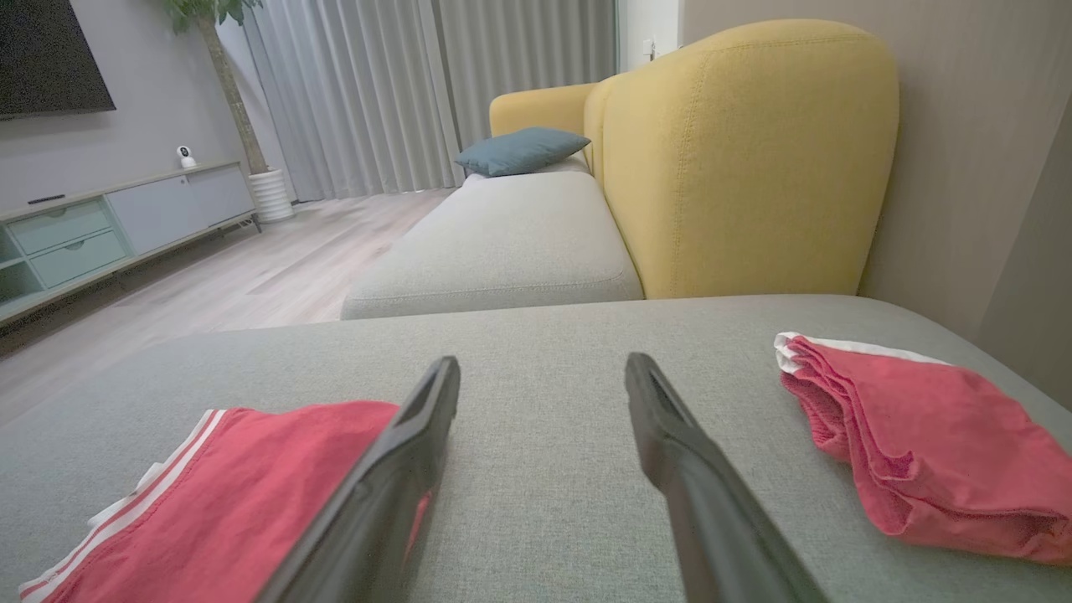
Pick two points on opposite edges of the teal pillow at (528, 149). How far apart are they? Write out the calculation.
Actual size ~ 51.2 cm
Edges: (466, 167), (580, 136)
Size in pixels = sqrt((580 - 466)**2 + (167 - 136)**2) = 118 px
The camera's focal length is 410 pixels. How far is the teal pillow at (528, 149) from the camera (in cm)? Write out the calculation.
Distance = focal length * actual size / size in pixels = 410 * 51.2 / 118 = 177.9 cm
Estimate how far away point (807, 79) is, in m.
0.487
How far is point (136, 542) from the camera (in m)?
0.226
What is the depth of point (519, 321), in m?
0.497
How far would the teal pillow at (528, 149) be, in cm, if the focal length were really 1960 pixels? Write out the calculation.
Distance = focal length * actual size / size in pixels = 1960 * 51.2 / 118 = 850.4 cm
